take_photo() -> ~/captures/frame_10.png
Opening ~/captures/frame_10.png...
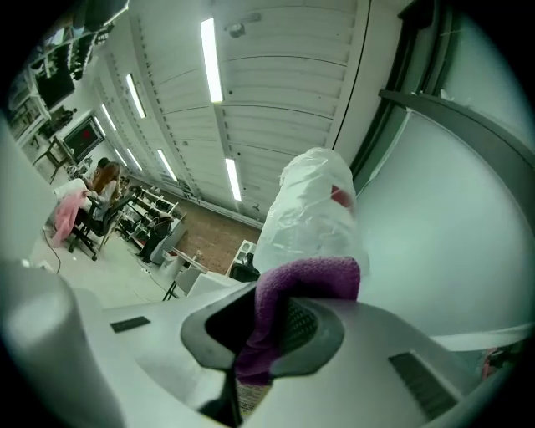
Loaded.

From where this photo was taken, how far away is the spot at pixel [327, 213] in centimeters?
25 centimeters
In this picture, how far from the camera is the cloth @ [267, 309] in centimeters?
8 centimeters
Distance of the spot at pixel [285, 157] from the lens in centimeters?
208 centimeters
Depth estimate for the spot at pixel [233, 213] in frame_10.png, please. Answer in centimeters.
383 centimeters
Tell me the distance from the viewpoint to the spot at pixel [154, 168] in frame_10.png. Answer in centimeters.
367 centimeters
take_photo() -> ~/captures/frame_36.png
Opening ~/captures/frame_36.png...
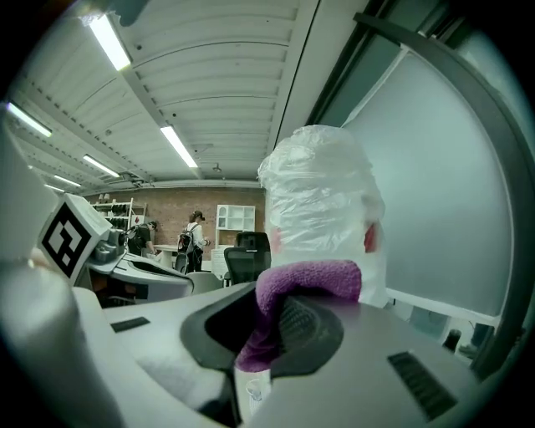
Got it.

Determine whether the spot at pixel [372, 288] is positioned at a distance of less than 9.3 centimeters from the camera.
no
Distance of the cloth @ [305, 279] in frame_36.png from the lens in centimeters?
7 centimeters
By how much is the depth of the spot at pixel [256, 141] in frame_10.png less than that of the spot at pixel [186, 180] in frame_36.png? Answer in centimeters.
102 centimeters
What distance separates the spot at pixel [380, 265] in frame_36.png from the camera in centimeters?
19 centimeters
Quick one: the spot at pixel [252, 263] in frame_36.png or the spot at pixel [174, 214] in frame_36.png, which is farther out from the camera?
the spot at pixel [174, 214] in frame_36.png
